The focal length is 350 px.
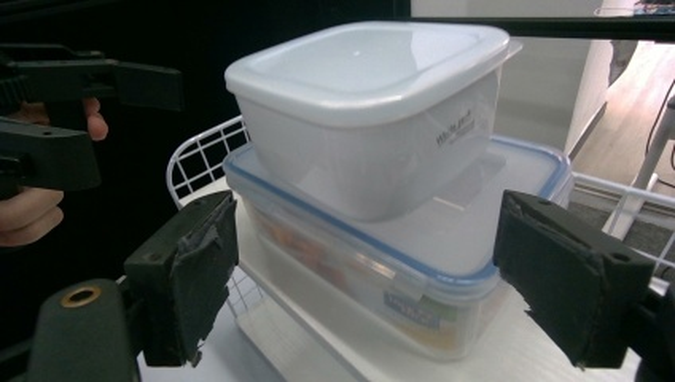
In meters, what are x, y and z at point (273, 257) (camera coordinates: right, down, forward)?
(-0.047, 0.049, 0.254)

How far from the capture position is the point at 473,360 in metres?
0.173

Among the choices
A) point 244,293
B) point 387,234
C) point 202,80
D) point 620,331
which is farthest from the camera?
point 202,80

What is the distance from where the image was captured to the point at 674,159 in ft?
4.916

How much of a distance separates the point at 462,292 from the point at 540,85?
1556 mm

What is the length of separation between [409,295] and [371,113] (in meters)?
0.078

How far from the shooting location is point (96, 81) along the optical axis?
0.211 m

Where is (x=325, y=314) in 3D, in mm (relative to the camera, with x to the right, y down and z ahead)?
(-7, 74, 208)

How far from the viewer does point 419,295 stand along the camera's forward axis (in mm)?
144

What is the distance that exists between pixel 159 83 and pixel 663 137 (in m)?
1.672

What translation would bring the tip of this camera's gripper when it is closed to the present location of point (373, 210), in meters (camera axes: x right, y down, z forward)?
(0.008, 0.003, 0.047)

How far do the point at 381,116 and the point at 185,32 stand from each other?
3.636 feet

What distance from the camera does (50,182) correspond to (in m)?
0.127

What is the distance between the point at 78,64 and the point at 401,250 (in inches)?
8.24

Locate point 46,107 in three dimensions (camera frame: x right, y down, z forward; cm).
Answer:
(-16.8, -4.8, 19.9)

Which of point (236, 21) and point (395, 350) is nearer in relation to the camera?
point (395, 350)

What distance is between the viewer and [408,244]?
0.499ft

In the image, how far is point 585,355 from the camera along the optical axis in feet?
0.225

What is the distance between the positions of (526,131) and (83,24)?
1639 millimetres

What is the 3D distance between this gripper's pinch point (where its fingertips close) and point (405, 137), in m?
0.046

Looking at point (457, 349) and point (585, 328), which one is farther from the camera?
point (457, 349)

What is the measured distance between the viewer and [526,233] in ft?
0.279

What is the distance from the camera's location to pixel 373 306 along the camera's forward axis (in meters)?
0.191

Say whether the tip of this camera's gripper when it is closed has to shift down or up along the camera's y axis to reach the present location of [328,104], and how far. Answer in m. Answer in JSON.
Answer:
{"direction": "up", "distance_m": 0.040}

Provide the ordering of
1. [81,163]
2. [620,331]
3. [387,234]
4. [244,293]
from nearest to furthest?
1. [620,331]
2. [81,163]
3. [387,234]
4. [244,293]

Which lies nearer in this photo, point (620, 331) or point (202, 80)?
point (620, 331)

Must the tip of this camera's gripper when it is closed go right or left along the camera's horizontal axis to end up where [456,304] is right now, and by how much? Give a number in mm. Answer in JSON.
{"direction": "right", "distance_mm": 39}
